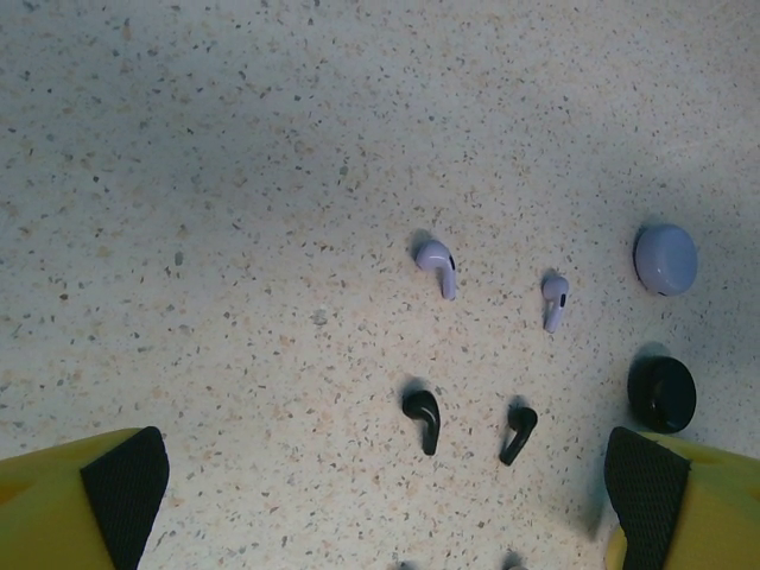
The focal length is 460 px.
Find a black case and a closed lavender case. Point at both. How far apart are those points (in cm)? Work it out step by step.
Black case: pixel (662, 393), depth ≈ 28.6 cm
Closed lavender case: pixel (665, 260), depth ≈ 30.0 cm
Difference in the image plane ≈ 8.4 cm
Depth difference = 30.0 − 28.6 = 1.4 cm
Straight-line distance = √(difference in the image plane² + depth difference²) = √(8.4² + 1.4²) = 8.5 cm
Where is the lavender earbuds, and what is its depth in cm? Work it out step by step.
Position in the image: (438, 265)
Edges: (421, 243), (455, 284)
Size in pixels = √((455 − 421)² + (284 − 243)²) = 53 px
Actual size ≈ 2.7 cm
Distance from the camera = focal length × actual size / size in pixels = 460 × 2.7 / 53 = 23.4 cm
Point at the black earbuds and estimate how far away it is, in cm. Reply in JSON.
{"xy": [424, 416], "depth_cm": 21.8}
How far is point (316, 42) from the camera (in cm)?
22.1
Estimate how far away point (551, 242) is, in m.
0.28
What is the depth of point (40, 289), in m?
0.16
